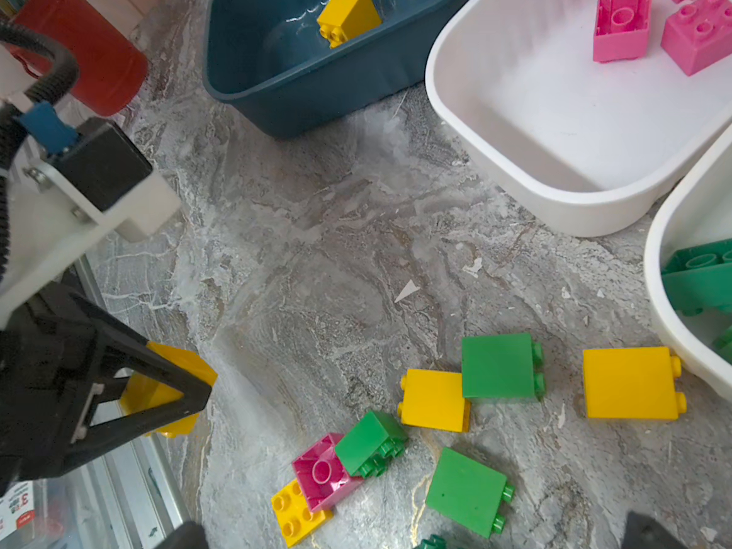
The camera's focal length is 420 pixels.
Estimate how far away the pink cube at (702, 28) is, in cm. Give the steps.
Real span ~ 3.7 cm
Edges: (684, 5), (723, 56)
Span in the image = sqrt((723 - 684)**2 + (56 - 5)**2) = 64 px
Distance from the camera = focal length * real span / span in the image = 420 * 3.7 / 64 = 24.3 cm
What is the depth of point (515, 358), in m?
0.225
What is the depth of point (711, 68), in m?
0.261
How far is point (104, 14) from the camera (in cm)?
59.1
